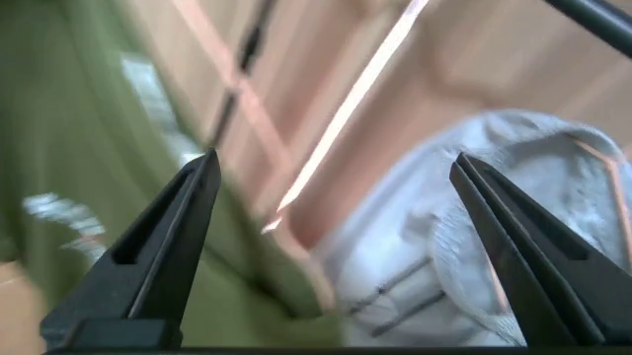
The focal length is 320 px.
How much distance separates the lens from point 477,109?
0.538 m

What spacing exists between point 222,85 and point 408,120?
1.769 ft

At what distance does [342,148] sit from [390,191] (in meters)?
0.182

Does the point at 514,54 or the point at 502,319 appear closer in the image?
the point at 502,319

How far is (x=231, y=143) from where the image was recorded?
3.318ft

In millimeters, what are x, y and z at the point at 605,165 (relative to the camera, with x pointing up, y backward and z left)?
(14, -288, -261)

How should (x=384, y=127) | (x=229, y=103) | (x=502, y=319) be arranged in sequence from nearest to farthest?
1. (x=502, y=319)
2. (x=384, y=127)
3. (x=229, y=103)

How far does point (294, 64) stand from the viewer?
0.762 metres

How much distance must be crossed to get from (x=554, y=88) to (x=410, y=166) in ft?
0.776

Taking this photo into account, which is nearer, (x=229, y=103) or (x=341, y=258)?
(x=341, y=258)

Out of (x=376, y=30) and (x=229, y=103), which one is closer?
(x=376, y=30)

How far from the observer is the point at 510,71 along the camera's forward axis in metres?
0.485

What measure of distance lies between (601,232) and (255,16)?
74.4 cm

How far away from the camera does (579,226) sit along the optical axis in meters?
0.287

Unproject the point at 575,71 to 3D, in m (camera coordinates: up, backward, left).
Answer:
(0.150, -0.437, -0.356)

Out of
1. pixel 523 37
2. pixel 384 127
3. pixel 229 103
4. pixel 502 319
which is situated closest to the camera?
pixel 502 319

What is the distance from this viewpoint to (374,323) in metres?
0.455

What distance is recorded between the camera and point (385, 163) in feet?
2.348

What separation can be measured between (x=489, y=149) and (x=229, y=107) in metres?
0.723

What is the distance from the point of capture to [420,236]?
1.603 ft

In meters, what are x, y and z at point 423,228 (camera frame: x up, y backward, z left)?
(-0.071, -0.482, -0.162)

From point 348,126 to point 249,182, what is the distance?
0.487 m

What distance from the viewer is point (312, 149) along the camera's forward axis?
2.617 feet
